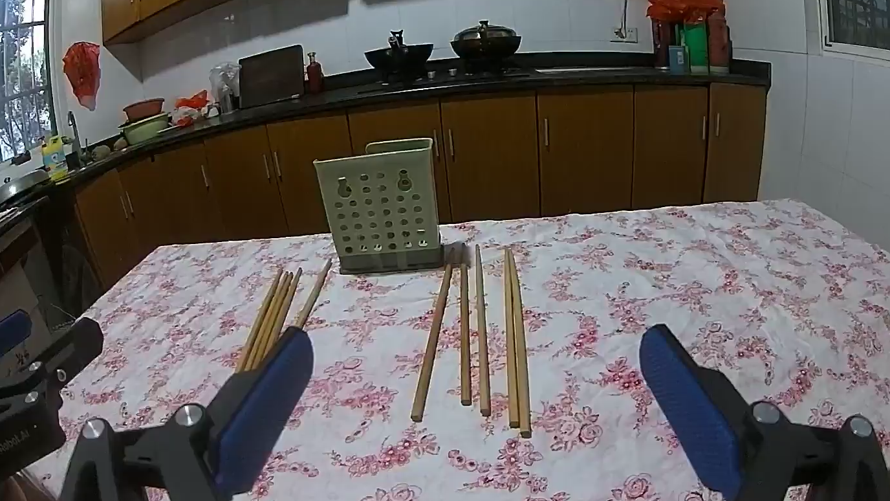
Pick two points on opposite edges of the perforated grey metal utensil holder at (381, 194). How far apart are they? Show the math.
Actual size ≈ 13.0 cm
Edges: (326, 211), (436, 202)
Size in pixels = √((436 − 326)² + (211 − 202)²) = 110 px
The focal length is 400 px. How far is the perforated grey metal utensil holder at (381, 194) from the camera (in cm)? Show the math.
Depth = focal length × actual size / size in pixels = 400 × 13.0 / 110 = 47.3 cm
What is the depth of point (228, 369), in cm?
31.0
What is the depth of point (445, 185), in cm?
165.0
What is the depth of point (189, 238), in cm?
171.5
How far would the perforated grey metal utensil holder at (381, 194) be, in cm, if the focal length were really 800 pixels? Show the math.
Depth = focal length × actual size / size in pixels = 800 × 13.0 / 110 = 94.5 cm
